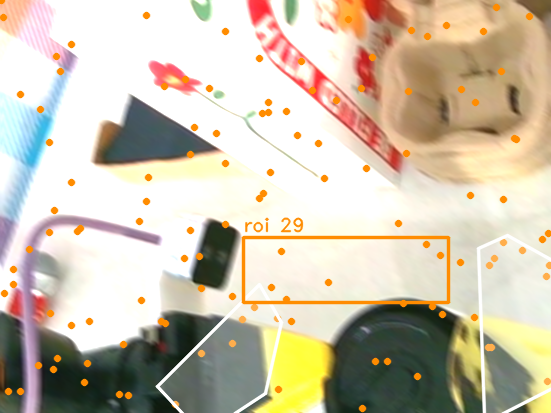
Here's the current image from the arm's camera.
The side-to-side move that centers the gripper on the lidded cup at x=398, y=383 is 9 centimetres right.
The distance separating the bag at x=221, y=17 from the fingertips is 26 centimetres.
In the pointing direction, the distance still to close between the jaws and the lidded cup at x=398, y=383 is 13 centimetres.
